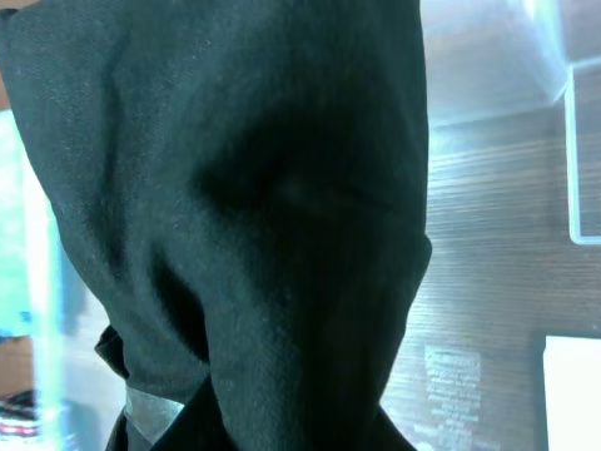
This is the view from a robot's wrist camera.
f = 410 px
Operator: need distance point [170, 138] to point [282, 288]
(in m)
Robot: 0.035 meters
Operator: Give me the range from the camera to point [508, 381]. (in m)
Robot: 0.190 meters
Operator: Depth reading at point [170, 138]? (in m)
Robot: 0.075 meters
